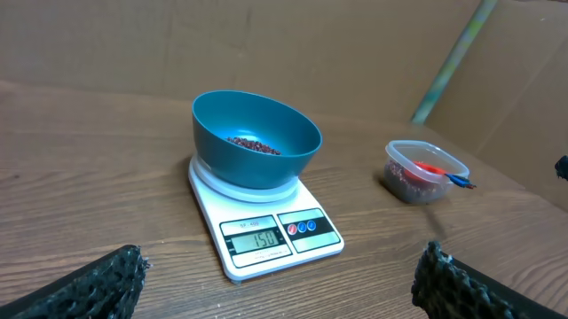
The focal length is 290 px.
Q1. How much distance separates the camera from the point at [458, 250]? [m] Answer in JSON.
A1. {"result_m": 0.441}

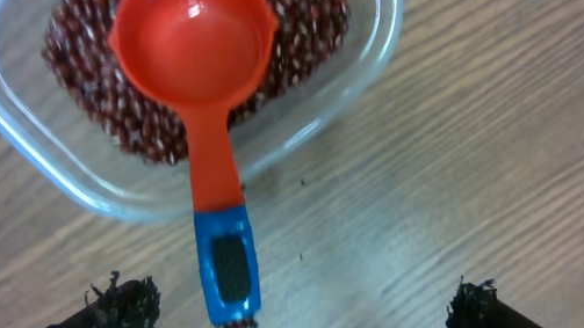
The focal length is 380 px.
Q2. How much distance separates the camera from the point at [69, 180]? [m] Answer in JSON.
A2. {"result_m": 0.151}

